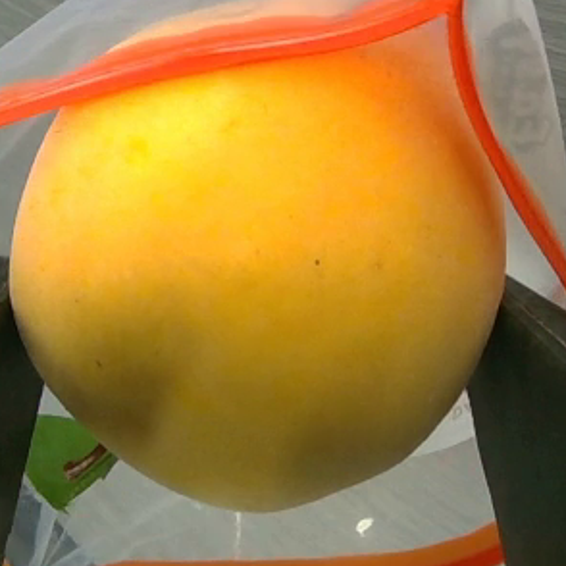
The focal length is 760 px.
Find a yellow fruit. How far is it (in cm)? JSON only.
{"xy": [260, 251], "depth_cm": 9.7}
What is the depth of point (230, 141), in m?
0.10
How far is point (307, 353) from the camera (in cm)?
9.9
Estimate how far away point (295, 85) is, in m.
0.10
